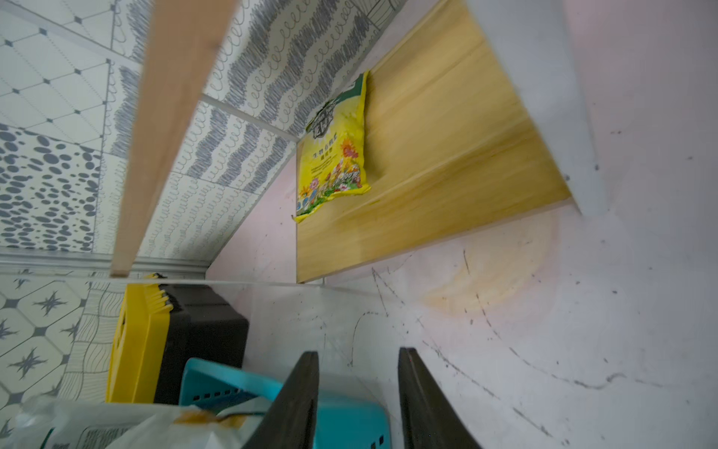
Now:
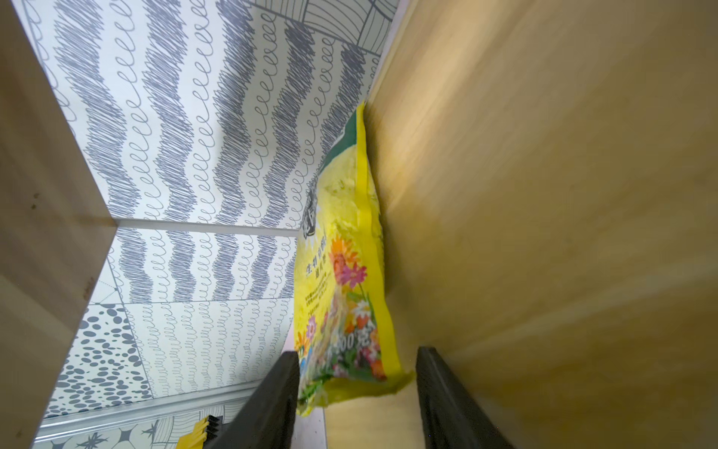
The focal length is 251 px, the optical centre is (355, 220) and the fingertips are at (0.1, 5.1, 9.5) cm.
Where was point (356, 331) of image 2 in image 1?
[352, 172]
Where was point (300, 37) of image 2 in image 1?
out of view
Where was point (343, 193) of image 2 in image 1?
[350, 119]
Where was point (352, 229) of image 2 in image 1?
[353, 137]
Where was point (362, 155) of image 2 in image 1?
[362, 103]
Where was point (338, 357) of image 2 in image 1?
[343, 181]
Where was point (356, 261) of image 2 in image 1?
[354, 150]
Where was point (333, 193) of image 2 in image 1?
[345, 117]
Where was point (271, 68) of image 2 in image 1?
[302, 6]
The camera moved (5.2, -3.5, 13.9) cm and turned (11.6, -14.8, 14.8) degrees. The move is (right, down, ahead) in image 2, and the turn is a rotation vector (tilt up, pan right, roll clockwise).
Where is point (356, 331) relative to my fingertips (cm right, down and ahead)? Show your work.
In image 1: (352, 172)
Lens distortion: small, but non-square pixels can throw off triangulation
Depth by eye ≈ 8.7 cm
Right of the camera ≈ 0.0 cm
Down from the camera ≈ 3.6 cm
From the fingertips = (right, down, depth) - fingertips = (0.0, 3.6, 8.7) - (0.1, 5.1, 9.5) = (-0.1, -1.5, -0.8) cm
Would the fingertips close on that exact spot? maybe
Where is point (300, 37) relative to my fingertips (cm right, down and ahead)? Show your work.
In image 1: out of view, so can't triangulate
Depth by eye ≈ 23.9 cm
Right of the camera ≈ -5.2 cm
Down from the camera ≈ -16.2 cm
From the fingertips = (right, down, depth) - fingertips = (-5.2, -16.2, 23.9) - (0.1, 5.1, 9.5) = (-5.3, -21.3, 14.4) cm
Would the fingertips close on that exact spot? no
